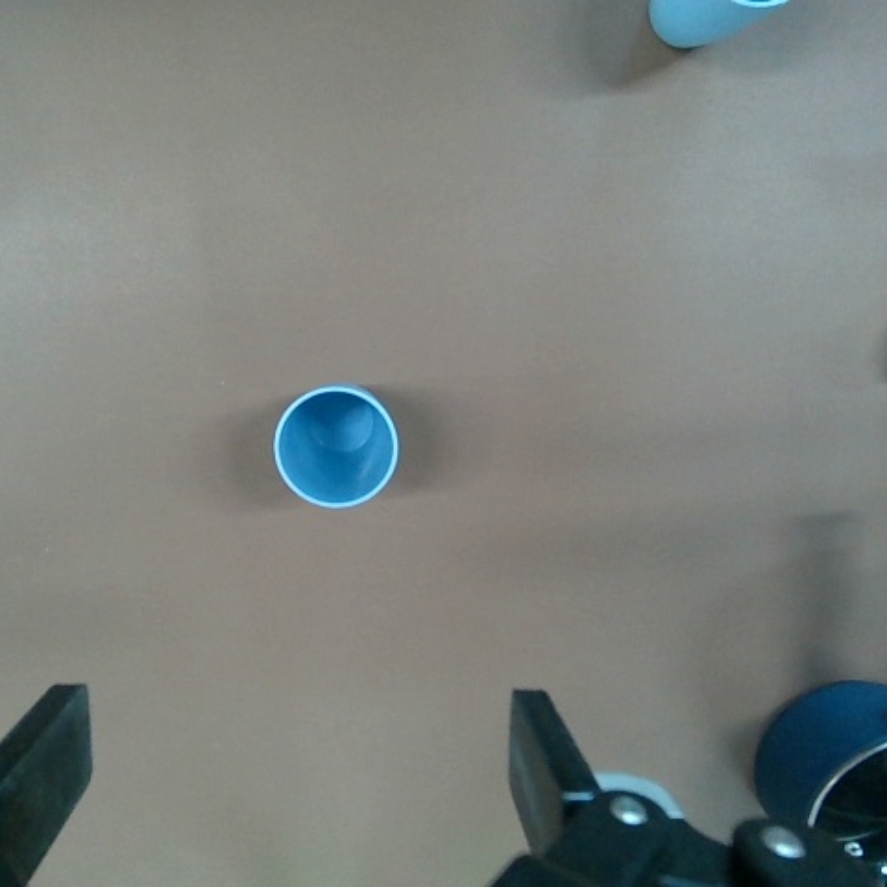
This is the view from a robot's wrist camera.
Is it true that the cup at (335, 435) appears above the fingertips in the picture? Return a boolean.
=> true
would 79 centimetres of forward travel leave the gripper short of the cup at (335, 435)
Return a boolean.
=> false
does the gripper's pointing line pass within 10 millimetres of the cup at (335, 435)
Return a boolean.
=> false
